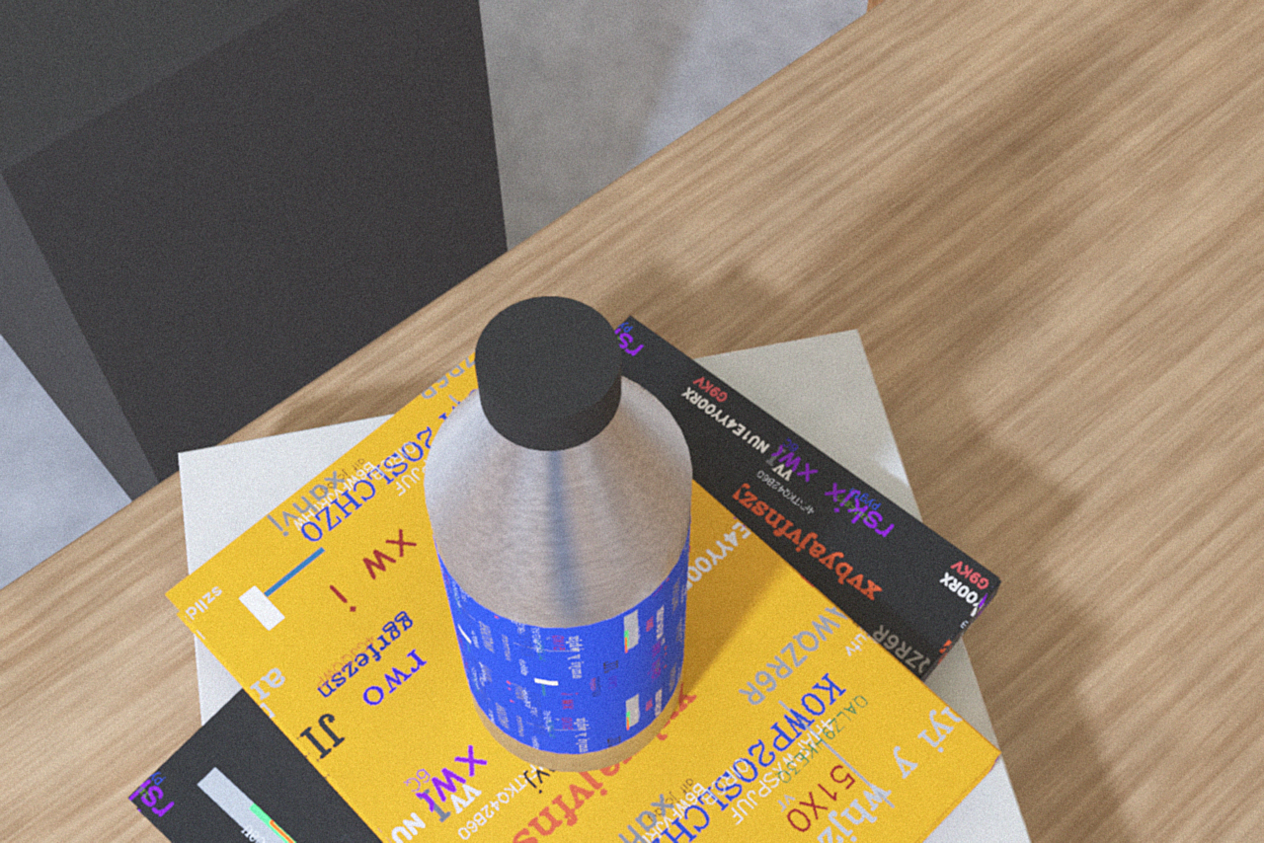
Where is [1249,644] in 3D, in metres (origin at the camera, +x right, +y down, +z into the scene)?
(0.209, 0.075, 0.574)

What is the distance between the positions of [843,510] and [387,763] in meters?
0.161

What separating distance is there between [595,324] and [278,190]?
0.808m

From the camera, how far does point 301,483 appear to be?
0.550 metres

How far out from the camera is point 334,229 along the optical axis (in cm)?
118.4

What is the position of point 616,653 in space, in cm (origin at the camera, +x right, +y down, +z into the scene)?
(-0.4, 5.6, 40.7)

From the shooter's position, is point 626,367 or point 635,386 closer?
point 635,386

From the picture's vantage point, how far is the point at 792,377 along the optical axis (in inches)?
22.42

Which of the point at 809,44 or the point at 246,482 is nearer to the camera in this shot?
the point at 246,482

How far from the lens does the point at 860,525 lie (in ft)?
1.733

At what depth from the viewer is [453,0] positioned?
1102 millimetres

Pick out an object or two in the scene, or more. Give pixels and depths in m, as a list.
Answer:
- book (421, 750): 0.475 m

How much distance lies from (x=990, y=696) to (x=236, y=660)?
247mm

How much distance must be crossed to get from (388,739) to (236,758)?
49 mm

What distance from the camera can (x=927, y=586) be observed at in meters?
0.517

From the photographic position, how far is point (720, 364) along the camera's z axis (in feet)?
1.877

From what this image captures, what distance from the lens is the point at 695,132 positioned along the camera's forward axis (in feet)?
2.264

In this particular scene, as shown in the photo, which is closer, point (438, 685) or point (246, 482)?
point (438, 685)
